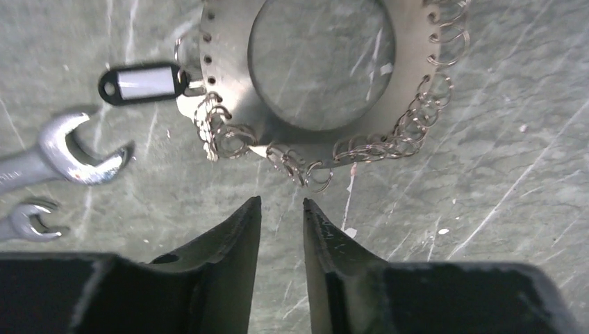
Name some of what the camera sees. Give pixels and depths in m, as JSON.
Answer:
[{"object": "worktop", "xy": [486, 209], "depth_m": 0.236}, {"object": "black tag", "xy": [142, 82], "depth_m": 0.174}]

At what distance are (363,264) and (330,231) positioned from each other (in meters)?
0.028

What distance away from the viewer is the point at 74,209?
0.687ft

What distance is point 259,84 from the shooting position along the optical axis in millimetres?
182

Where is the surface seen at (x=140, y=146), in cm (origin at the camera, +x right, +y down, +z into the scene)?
(-9.9, -1.4, 19.3)

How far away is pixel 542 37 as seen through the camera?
18.2 cm

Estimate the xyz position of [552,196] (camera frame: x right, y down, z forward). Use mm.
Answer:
(206, 22, 236)

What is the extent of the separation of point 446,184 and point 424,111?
2.46 inches

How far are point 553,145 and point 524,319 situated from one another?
0.250 metres

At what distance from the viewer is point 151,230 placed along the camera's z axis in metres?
0.222

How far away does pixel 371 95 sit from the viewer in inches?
7.47

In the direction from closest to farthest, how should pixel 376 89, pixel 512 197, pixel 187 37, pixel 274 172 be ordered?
pixel 187 37
pixel 376 89
pixel 274 172
pixel 512 197

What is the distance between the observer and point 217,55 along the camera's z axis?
6.81 inches

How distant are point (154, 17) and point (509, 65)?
215 mm

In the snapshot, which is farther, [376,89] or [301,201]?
[301,201]

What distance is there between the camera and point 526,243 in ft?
0.839

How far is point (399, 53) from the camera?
0.590 feet

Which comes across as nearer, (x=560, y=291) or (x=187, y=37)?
(x=187, y=37)
